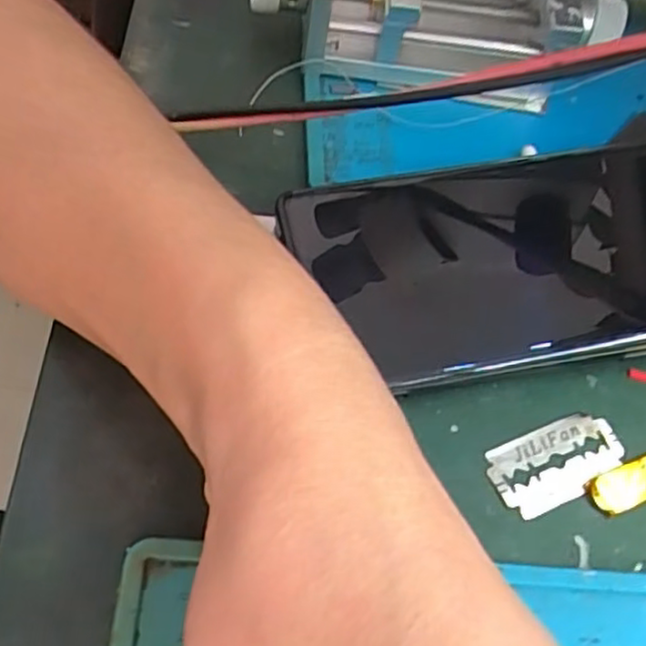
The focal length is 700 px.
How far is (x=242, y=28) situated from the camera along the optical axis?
282 mm

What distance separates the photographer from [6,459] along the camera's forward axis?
0.984 m

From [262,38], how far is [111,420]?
16.9 centimetres

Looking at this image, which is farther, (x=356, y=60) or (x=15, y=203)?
(x=356, y=60)

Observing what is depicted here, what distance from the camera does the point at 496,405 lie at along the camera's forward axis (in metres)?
0.215

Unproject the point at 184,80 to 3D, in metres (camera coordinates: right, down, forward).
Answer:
(-0.056, -0.095, 0.284)

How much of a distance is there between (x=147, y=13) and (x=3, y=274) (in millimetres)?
145

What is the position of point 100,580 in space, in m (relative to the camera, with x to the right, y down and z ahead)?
(-0.057, 0.066, 0.169)

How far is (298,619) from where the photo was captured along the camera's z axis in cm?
10.3

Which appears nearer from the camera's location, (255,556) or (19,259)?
(255,556)

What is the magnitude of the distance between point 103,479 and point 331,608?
10.1 centimetres

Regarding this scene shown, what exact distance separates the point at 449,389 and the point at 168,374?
0.326 feet

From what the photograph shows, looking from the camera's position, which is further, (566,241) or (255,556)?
(566,241)

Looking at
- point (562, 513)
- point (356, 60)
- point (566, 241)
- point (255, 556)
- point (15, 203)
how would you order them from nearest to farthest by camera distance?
point (255, 556) → point (15, 203) → point (562, 513) → point (356, 60) → point (566, 241)

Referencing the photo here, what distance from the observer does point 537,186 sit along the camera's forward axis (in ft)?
1.392

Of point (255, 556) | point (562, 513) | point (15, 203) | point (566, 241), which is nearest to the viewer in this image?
point (255, 556)

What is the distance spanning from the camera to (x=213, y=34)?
0.282 m

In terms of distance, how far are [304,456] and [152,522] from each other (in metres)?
0.078

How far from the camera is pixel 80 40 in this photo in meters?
0.201

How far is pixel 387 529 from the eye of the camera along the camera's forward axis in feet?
0.364

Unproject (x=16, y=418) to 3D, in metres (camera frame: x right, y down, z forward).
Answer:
(-0.464, 0.146, 1.017)

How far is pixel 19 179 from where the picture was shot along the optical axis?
0.173 m

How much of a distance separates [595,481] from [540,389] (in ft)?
0.104
